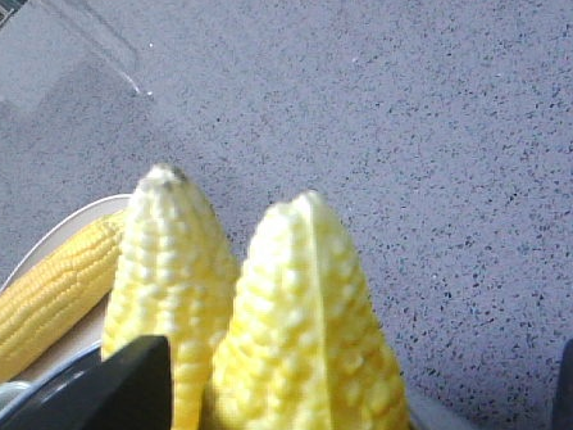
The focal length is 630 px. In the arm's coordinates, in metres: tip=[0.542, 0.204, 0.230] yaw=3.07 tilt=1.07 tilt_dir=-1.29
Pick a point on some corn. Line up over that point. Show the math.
Corn: at (51, 297)
Going straight down, the gripper lands at: (370, 384)
Offset right in the picture ~ -0.308 m
Offset up in the picture ~ 0.149 m
Picture right, in the arm's axes = (cos(yaw), sin(yaw)) = (cos(3.07), sin(3.07)) = (-0.997, 0.072)
Picture up, in the arm's axes = (-sin(yaw), cos(yaw)) = (-0.072, -0.997)
Move = offset right * picture right + offset up * picture up = -0.308 * (-0.997, 0.072) + 0.149 * (-0.072, -0.997) = (0.296, -0.171) m
Goal = tip + move = (0.542, 0.204) + (0.296, -0.171) = (0.838, 0.033) m
Length of the move = sqrt(0.296**2 + (-0.171)**2) = 0.342 m
Lined up before moving (within 0.02 m)? 0.342 >= 0.02, so no
